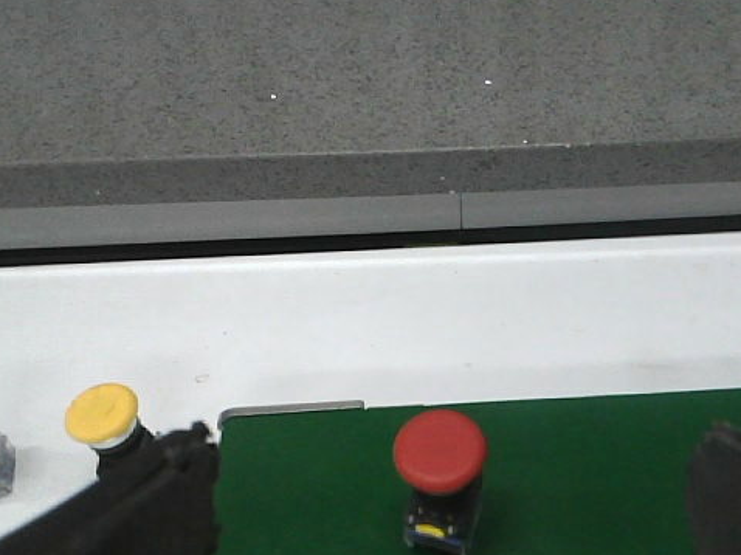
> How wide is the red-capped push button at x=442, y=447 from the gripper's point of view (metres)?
0.038 metres
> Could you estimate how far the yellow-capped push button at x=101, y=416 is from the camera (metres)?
0.410 metres
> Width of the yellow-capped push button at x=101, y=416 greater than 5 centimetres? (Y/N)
N
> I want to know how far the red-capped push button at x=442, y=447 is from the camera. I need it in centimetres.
31.5 centimetres
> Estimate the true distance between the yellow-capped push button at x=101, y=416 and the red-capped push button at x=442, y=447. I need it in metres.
0.208 metres
